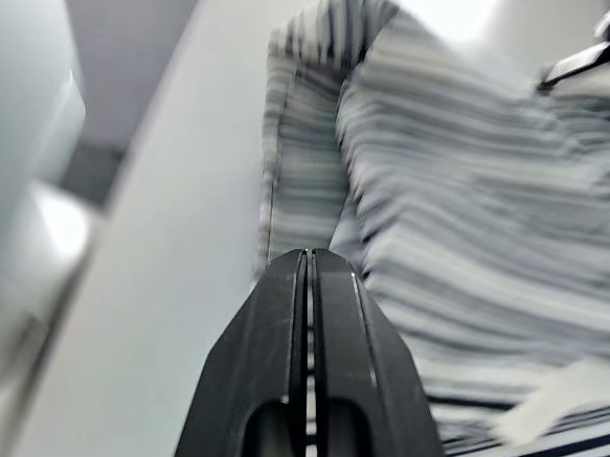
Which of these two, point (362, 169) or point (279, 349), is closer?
point (279, 349)

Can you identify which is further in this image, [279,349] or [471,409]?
[471,409]

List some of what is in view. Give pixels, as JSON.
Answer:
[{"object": "fabric", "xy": [474, 208]}]

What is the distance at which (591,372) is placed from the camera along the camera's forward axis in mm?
154

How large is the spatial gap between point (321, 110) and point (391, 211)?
0.07 meters

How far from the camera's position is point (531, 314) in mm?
159

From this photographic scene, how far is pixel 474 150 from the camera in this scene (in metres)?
0.19

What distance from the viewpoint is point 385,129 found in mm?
172

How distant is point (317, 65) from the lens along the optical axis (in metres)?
0.18

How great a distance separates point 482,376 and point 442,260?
5.7 cm

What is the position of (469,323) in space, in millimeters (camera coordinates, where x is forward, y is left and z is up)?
(150, -79, -46)

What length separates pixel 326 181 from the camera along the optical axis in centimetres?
16.6

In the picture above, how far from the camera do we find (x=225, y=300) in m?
0.15

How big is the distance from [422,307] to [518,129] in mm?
143

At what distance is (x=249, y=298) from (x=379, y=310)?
0.03 meters

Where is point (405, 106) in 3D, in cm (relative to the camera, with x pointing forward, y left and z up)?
(18.0, -5.7, 6.9)

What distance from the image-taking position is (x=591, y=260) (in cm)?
17.9

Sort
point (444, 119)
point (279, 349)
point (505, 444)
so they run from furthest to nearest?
point (444, 119) → point (505, 444) → point (279, 349)
